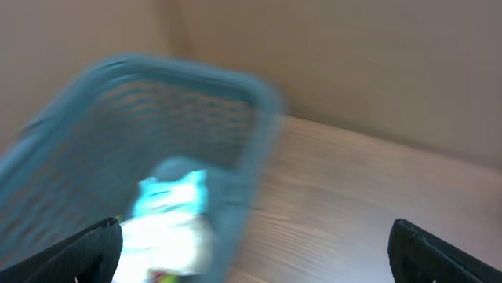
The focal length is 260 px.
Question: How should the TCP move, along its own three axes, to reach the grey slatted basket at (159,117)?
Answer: left 17.5 centimetres, down 9.8 centimetres, forward 38.2 centimetres

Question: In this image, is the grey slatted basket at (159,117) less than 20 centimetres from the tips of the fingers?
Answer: no

